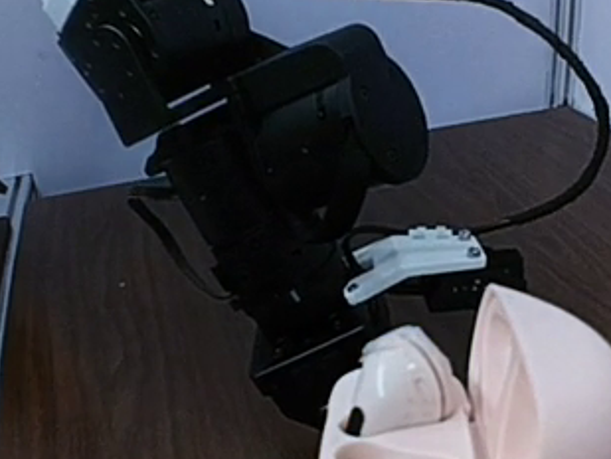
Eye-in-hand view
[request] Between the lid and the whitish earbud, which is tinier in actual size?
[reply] whitish earbud
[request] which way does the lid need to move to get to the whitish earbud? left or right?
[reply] left
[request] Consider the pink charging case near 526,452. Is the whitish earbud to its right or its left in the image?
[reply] left
